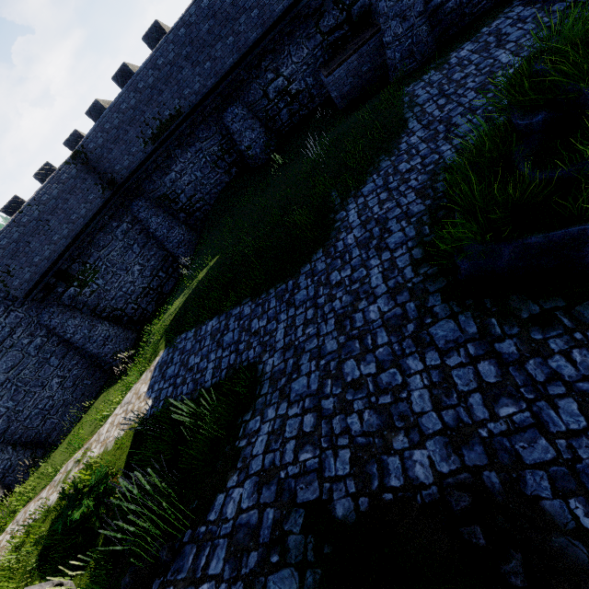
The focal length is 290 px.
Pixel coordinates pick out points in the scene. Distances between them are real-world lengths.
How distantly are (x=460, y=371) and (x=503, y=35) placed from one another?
10.9m

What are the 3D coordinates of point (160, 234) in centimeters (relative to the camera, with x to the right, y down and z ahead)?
(-878, -395, 1931)

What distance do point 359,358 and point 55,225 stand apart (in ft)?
62.3

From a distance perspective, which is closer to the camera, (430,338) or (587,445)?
(587,445)

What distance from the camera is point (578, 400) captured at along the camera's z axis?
11.4 ft

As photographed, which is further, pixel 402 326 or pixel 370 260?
pixel 370 260

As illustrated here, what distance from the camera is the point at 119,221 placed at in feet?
60.8

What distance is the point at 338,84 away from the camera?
13430mm

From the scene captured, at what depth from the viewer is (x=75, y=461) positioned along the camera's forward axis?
1082cm

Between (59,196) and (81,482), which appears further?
(59,196)

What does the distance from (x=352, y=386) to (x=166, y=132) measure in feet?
55.9

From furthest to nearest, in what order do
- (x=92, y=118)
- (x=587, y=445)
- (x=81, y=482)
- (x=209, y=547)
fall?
(x=92, y=118) > (x=81, y=482) > (x=209, y=547) > (x=587, y=445)

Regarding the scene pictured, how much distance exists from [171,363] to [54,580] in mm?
5554

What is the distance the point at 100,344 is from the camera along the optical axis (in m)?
18.1

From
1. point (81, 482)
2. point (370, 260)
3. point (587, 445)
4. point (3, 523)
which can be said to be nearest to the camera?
point (587, 445)

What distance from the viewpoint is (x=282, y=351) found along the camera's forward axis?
701cm

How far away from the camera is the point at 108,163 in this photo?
1688cm

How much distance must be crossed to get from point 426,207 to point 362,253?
5.87 ft

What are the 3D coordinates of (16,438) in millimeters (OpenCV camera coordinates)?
(-16543, 8559, 17500)

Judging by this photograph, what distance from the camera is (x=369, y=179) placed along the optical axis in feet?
29.8

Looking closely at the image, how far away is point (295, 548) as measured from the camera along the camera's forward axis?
11.9ft

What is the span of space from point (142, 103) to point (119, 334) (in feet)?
43.5

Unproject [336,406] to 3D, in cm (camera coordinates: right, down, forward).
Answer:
(70, 186, 490)
